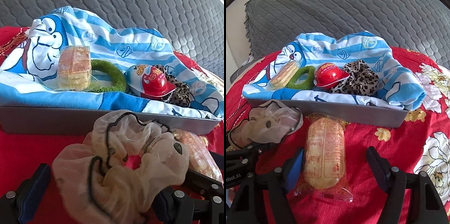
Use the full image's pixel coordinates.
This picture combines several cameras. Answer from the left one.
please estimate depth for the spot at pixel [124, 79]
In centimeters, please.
About 19.5cm.
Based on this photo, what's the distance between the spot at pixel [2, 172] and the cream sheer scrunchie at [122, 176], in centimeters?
About 10.1cm.
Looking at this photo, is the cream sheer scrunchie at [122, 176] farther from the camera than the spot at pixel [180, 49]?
No.
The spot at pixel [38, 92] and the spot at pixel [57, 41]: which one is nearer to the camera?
The spot at pixel [38, 92].
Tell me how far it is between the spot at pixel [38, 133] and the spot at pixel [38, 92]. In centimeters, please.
About 4.5cm.
